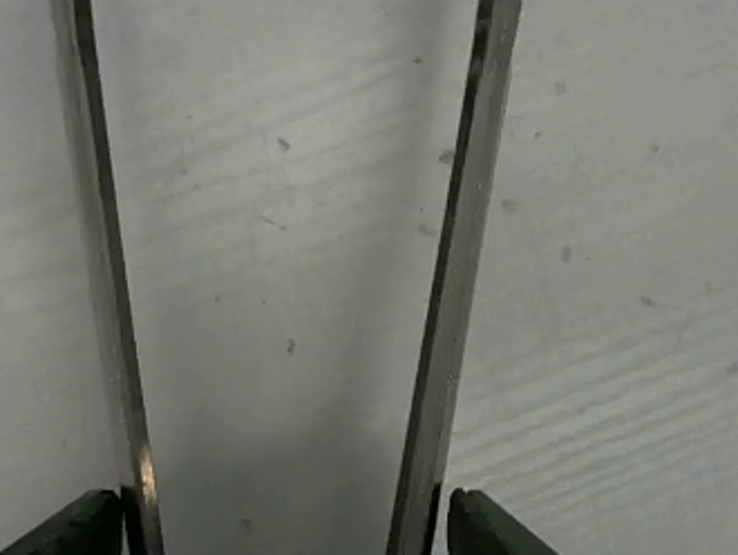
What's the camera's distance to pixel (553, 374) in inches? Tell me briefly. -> Around 7.1 inches.
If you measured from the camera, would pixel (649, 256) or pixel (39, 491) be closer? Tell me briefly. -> Pixel (39, 491).
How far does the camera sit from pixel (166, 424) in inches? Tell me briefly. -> 6.5 inches, roughly.
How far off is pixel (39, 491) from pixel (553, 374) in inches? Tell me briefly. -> approx 4.1 inches
